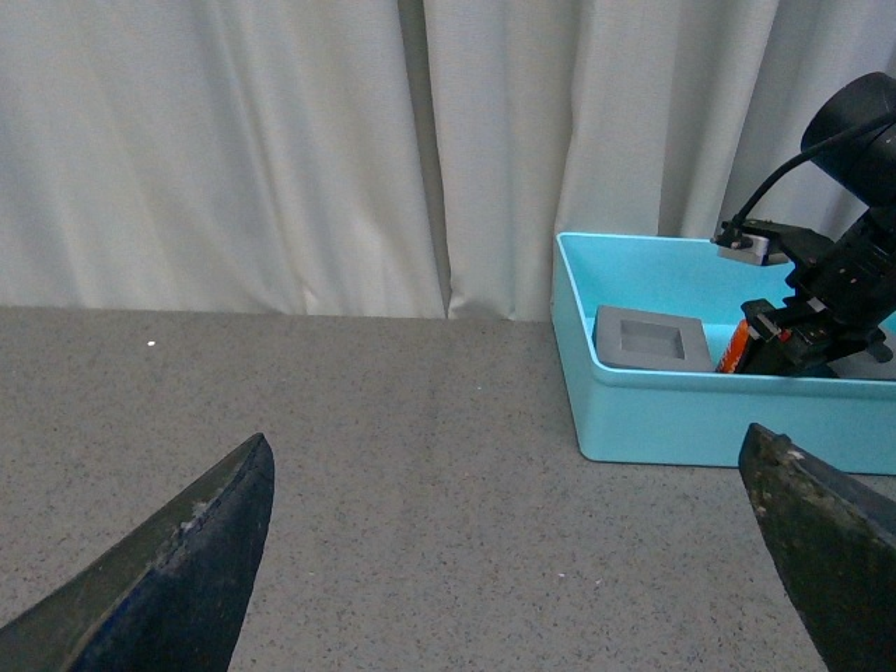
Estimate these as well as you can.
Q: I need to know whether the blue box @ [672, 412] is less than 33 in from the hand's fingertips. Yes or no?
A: yes
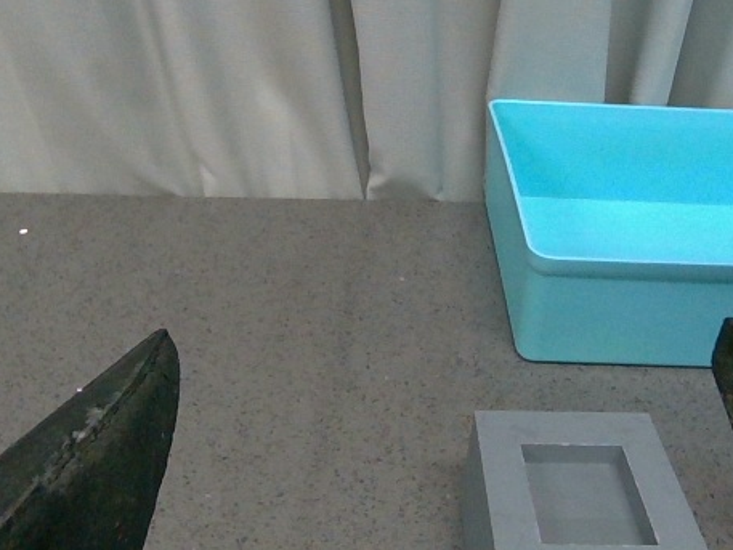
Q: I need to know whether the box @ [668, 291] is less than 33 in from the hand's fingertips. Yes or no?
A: yes
